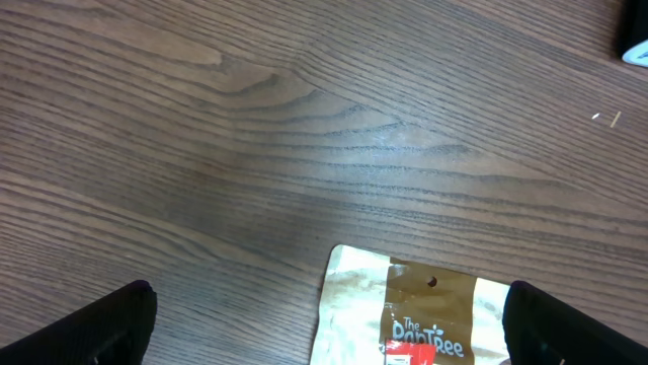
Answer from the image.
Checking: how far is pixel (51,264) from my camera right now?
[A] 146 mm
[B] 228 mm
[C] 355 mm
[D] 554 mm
[B]
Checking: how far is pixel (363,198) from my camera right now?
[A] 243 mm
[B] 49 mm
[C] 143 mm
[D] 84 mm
[A]
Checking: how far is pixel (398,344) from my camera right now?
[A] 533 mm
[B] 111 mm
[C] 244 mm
[C]
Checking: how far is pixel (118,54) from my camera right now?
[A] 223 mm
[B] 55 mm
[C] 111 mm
[A]
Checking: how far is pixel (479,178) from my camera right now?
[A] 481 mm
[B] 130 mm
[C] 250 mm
[C]
